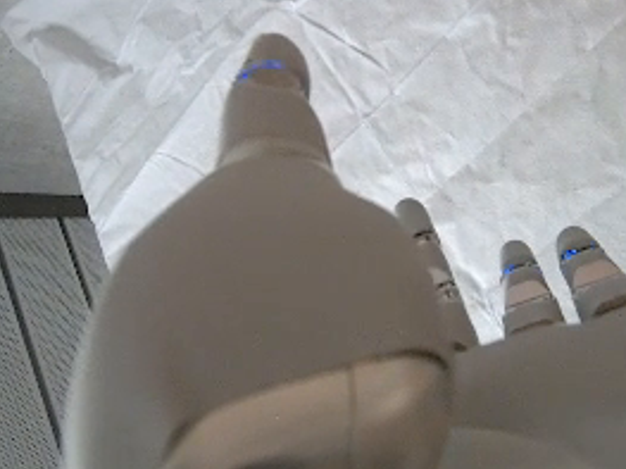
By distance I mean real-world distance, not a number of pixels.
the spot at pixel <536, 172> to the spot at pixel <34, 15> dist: 90.5 centimeters.
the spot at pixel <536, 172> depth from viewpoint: 49.7 centimeters.
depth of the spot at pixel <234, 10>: 72.7 centimeters.
